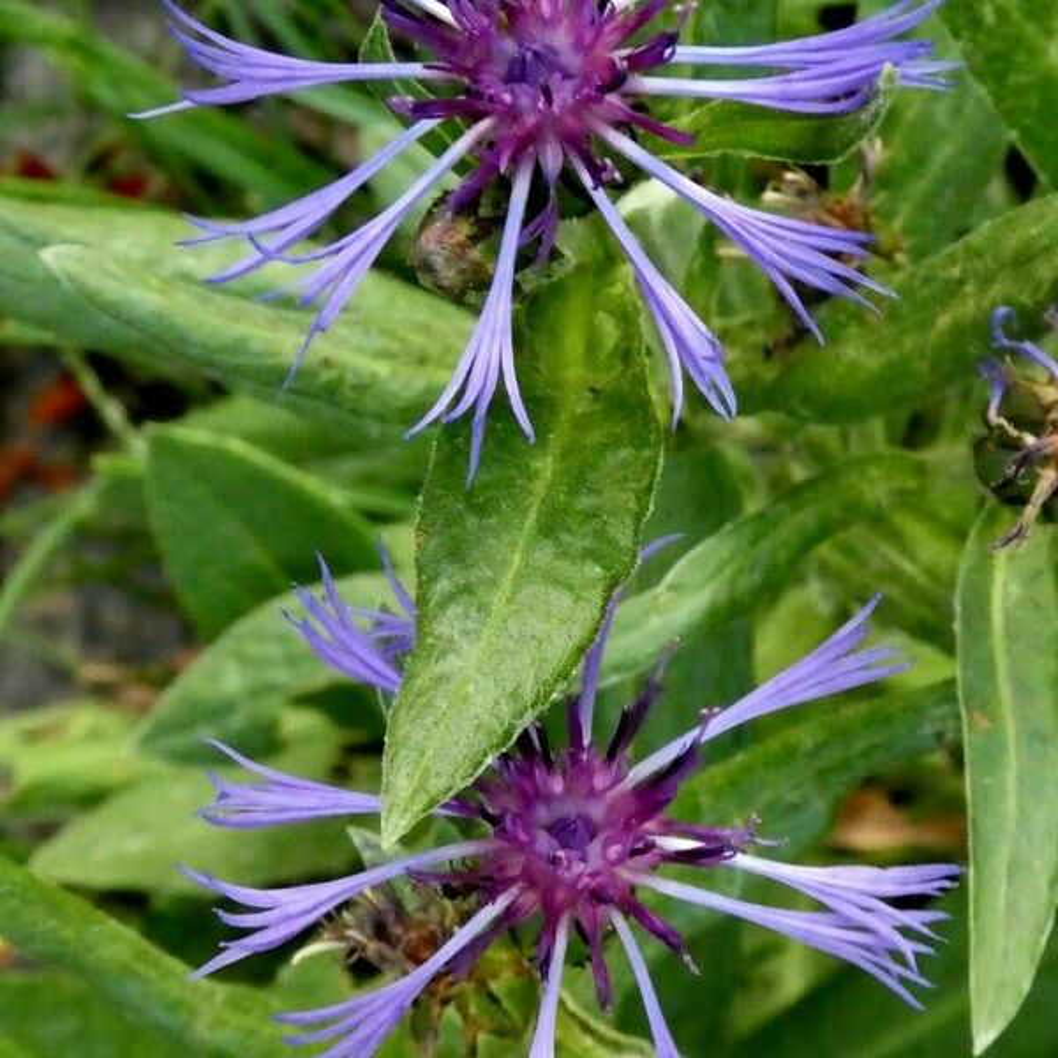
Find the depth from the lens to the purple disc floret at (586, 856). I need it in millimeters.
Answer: 216
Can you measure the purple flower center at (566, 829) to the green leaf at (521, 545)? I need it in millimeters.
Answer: 24
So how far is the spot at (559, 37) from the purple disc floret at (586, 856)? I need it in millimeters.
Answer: 61
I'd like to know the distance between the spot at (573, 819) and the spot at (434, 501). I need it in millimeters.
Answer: 28
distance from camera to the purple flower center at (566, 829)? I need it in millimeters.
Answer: 216
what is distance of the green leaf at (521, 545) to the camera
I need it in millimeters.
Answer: 207
